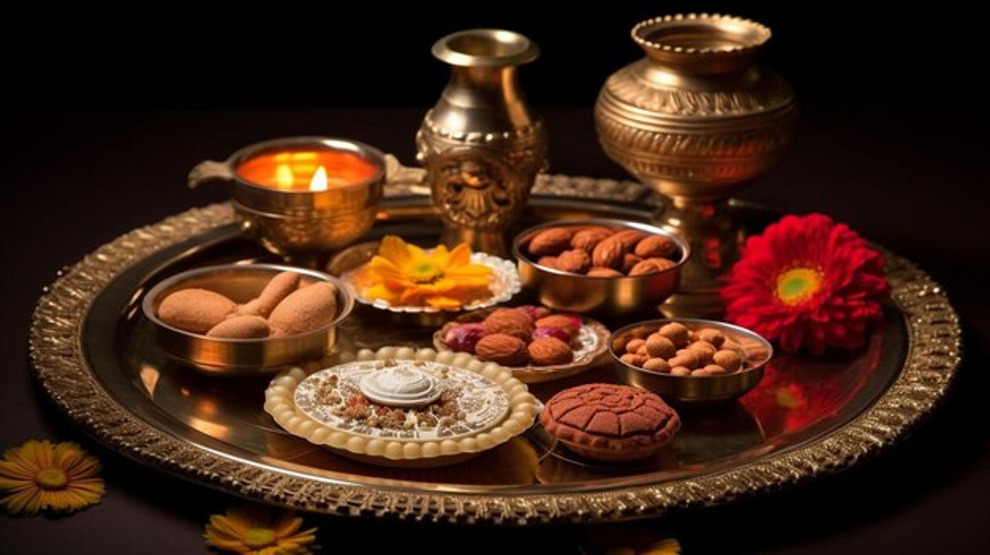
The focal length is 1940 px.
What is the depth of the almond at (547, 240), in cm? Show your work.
Edge pixels: (527, 245), (571, 238)
Physical size ≈ 5.0 cm
Size in pixels = √((571 − 527)² + (245 − 238)²) = 45 px
Distance from the camera = focal length × physical size / size in pixels = 1940 × 5.0 / 45 = 215.6 cm
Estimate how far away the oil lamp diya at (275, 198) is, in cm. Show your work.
Edge pixels: (187, 184), (385, 184)
Physical size ≈ 22.9 cm
Size in pixels = 385 − 187 = 198 px
Distance from the camera = focal length × physical size / size in pixels = 1940 × 22.9 / 198 = 224.4 cm
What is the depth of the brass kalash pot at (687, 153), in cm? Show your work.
Edge pixels: (771, 37), (660, 309)
Physical size ≈ 33.0 cm
Size in pixels = √((771 − 660)² + (309 − 37)²) = 294 px
Distance from the camera = focal length × physical size / size in pixels = 1940 × 33.0 / 294 = 217.8 cm
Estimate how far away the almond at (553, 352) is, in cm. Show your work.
Edge pixels: (527, 351), (573, 351)
Physical size ≈ 4.7 cm
Size in pixels = 573 − 527 = 46 px
Distance from the camera = focal length × physical size / size in pixels = 1940 × 4.7 / 46 = 198.2 cm
